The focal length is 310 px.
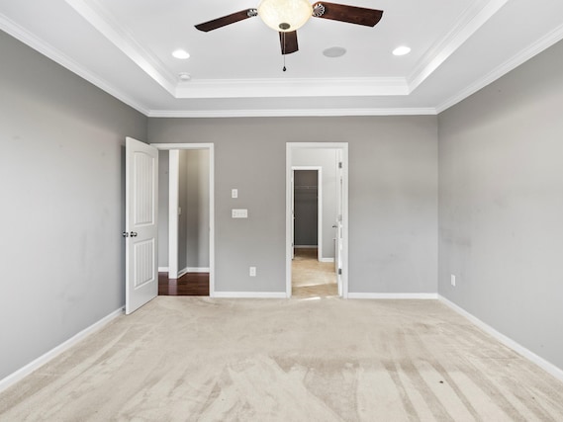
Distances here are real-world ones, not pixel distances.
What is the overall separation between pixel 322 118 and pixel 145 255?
2.85m

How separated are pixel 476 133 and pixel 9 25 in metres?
4.06

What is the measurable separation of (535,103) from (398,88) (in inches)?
54.4

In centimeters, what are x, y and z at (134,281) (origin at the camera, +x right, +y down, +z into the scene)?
(-170, 81, 357)

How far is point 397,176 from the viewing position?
4128mm

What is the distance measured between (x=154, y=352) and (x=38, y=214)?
143 centimetres

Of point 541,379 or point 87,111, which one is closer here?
point 541,379

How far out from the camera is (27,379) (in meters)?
2.19

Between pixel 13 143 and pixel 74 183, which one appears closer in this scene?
pixel 13 143

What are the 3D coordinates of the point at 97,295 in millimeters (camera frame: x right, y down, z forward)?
(-1839, 850, 3100)

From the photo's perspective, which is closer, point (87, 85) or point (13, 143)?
point (13, 143)

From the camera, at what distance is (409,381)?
221 cm

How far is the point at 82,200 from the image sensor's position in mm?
2885

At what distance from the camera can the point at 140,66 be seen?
2828 mm

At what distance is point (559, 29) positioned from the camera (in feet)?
7.29

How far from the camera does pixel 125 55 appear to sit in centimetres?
260

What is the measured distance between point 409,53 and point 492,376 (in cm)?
278

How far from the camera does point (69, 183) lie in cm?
272

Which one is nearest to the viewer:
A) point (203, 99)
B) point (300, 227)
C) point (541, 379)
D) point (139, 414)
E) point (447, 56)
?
point (139, 414)

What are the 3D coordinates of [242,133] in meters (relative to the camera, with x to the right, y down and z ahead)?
(-0.52, -1.03, 4.19)

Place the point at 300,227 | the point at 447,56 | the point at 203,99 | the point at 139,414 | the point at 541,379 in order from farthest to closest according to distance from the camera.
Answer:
the point at 300,227, the point at 203,99, the point at 447,56, the point at 541,379, the point at 139,414

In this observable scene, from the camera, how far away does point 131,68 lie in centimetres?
285

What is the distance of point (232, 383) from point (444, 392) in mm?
1427
